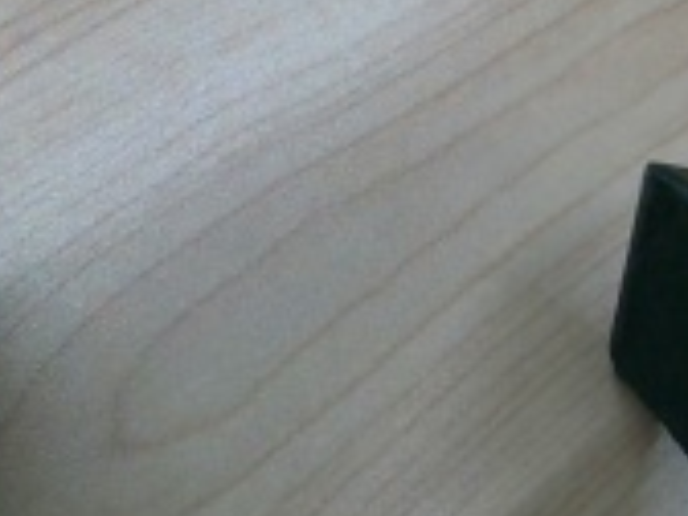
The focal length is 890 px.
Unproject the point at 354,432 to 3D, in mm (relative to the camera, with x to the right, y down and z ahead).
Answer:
(1, 19, 101)

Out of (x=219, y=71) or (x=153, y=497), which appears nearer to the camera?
(x=153, y=497)

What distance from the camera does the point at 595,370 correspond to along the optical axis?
0.108 meters

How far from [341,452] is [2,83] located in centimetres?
6.4

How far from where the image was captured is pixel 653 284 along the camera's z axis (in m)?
0.094

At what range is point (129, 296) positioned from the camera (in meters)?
0.103

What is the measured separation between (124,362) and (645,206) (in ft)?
0.191

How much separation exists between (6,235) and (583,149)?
0.244ft

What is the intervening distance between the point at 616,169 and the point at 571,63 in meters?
0.017

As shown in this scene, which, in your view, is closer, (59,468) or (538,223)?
(59,468)

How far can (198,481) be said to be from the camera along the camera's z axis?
96mm

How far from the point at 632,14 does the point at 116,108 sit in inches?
2.87

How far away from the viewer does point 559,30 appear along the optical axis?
12.7 centimetres

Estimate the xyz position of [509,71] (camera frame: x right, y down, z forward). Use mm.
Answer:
(22, -25, 123)

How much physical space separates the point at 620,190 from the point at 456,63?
0.027 meters

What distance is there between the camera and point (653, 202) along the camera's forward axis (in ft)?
0.307

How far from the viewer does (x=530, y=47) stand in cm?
12.5

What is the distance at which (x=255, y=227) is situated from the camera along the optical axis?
109mm

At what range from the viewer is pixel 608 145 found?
4.76 inches

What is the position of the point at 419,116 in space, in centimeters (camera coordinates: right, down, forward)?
(0.9, -1.9, 11.9)

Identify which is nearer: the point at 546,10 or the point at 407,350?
the point at 407,350
